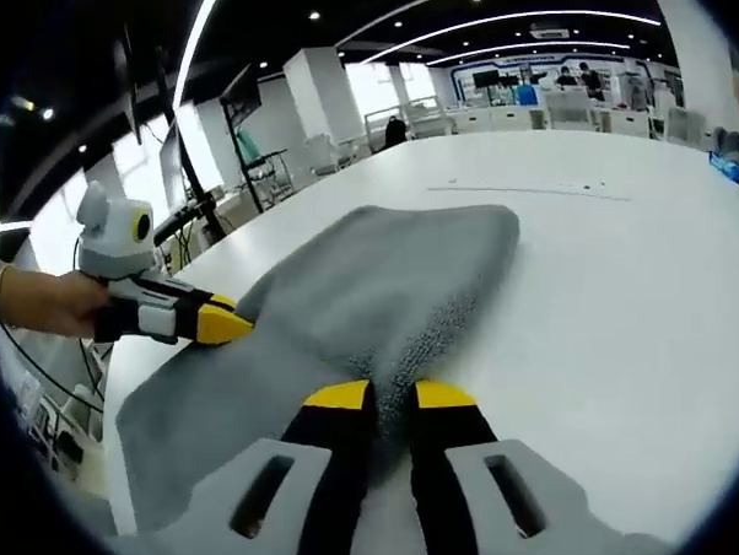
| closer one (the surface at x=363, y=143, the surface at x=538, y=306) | the surface at x=538, y=306 |
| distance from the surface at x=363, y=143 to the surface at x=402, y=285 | 349.3 cm |
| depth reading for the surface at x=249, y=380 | 13.3 cm |
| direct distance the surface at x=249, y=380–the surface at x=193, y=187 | 79.4 cm |
